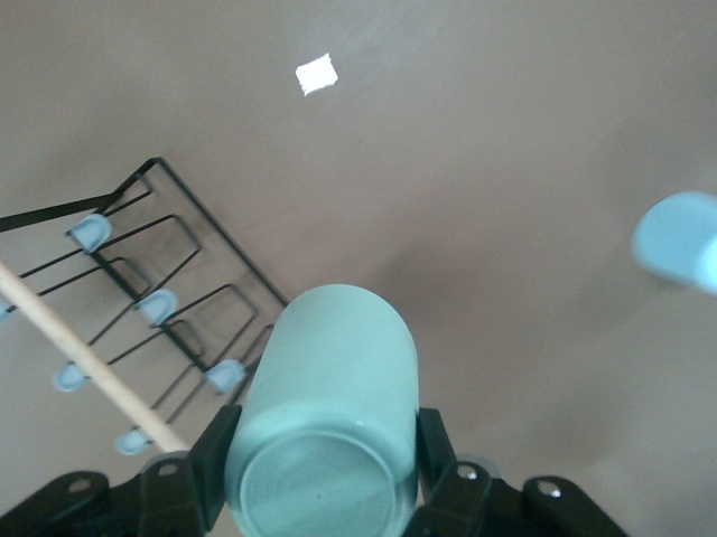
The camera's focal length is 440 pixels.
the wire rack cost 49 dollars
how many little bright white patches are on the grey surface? just one
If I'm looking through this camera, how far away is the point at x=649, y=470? 49.1 cm.
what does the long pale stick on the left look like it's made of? it looks like it's made of wood.
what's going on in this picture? a black gripper is around a teal cup over a grey surface, with a black wire rack with light blue tips on the left and a light blue rounded object on the right.
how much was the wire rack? it was 49 dollars.
